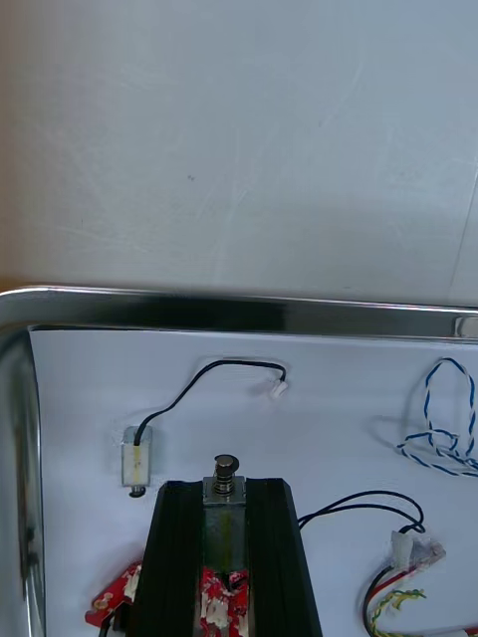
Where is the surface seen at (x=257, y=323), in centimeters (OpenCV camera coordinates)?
(0.9, 0.5, 12.0)

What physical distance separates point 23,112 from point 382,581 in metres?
0.26

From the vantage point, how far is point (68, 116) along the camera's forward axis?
4.92 inches

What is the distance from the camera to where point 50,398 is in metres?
0.15

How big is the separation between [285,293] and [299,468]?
0.260 feet

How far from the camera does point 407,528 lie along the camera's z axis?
189 millimetres

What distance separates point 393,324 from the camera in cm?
12.7

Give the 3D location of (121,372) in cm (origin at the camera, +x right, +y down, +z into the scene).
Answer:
(-4.0, 2.4, 14.7)

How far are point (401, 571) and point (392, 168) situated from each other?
19.4 centimetres

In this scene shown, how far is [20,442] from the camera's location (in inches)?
5.61

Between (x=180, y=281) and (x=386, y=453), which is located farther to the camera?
(x=386, y=453)

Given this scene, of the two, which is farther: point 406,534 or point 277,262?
point 406,534

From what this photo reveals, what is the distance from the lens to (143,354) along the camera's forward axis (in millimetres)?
146

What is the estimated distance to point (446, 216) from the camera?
15.1 centimetres

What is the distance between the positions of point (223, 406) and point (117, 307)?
0.219 ft

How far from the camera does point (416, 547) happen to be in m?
0.19

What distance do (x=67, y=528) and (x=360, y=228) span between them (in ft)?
0.56

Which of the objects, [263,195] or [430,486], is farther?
[430,486]

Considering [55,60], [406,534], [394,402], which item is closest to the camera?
[55,60]

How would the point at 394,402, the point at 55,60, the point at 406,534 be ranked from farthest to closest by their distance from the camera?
1. the point at 406,534
2. the point at 394,402
3. the point at 55,60

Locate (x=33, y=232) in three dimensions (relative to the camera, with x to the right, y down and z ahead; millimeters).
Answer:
(-67, -26, 133)

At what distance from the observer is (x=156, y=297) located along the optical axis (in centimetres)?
11.3

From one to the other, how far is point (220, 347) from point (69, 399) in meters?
0.06
